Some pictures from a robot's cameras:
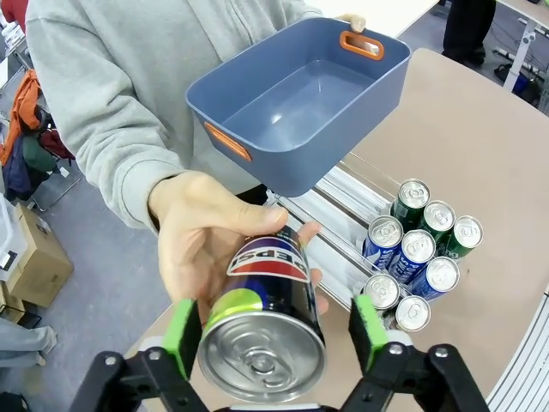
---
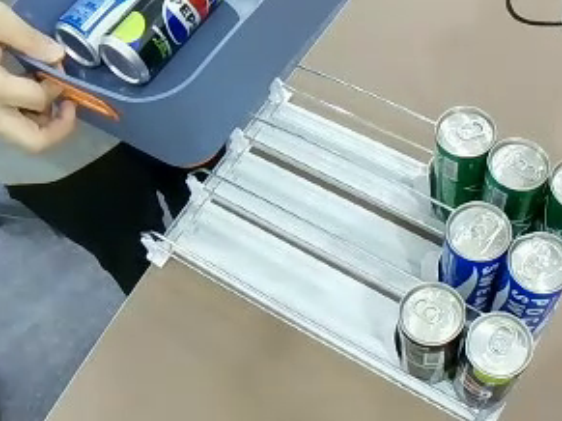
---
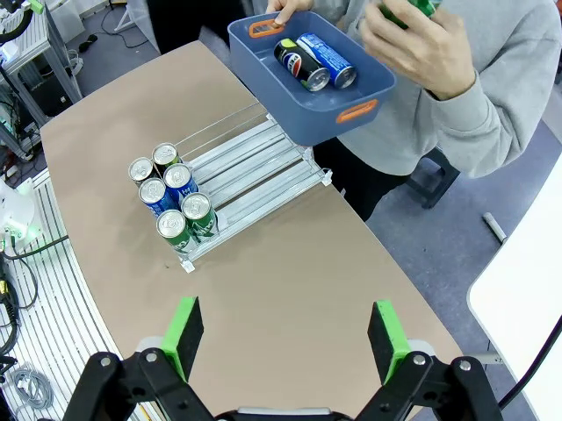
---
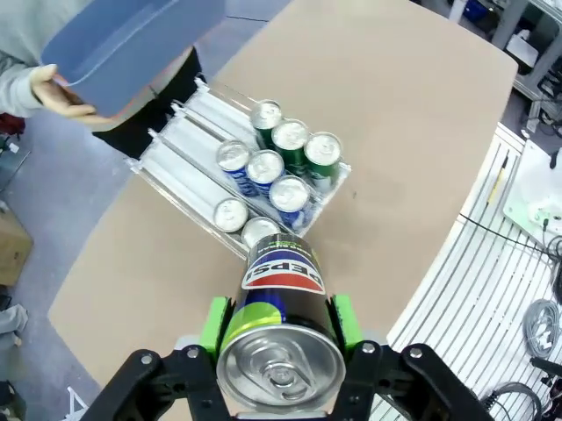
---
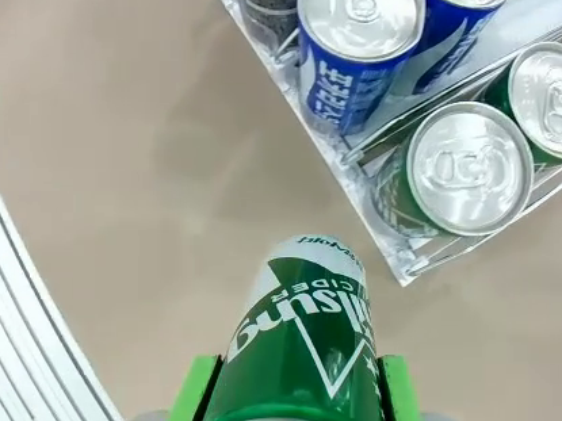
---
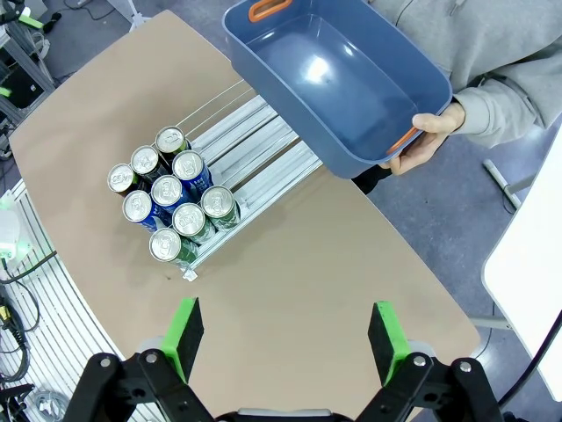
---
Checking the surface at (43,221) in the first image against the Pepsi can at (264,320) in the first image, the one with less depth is the Pepsi can at (264,320) in the first image.
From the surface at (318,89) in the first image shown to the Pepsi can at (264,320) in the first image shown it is 43.1 cm.
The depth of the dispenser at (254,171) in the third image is 72.2 cm.
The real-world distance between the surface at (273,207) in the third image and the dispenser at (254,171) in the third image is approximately 10.2 cm.
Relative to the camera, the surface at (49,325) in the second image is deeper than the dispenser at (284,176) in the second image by 95.8 cm.
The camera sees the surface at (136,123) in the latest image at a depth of 65.2 cm.
